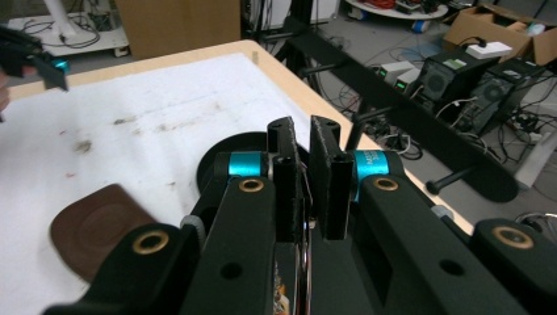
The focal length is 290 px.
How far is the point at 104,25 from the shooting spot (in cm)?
191.6

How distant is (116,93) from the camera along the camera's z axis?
0.504 m

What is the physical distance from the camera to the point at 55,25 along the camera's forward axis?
191.3 centimetres

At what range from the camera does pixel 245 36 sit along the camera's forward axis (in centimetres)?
201.9

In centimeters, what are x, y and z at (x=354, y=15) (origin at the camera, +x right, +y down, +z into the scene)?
(69.2, -129.8, 259.5)

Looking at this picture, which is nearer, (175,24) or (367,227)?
(367,227)

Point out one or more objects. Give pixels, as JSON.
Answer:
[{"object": "ring wire", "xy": [308, 193]}]

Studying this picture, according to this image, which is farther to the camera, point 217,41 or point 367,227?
point 217,41

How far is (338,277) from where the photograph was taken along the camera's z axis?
298 millimetres

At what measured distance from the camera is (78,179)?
0.370m

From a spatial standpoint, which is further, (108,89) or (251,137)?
(108,89)

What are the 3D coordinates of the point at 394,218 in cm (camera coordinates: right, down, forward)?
(2.6, 1.4, 6.3)

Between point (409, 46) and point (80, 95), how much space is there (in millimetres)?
2375

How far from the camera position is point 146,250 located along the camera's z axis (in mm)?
56

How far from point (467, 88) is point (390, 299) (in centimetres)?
165.4

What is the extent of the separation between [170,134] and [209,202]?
15.43 inches

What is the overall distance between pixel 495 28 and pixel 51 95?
242.0 cm

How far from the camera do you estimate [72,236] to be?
28.7 cm
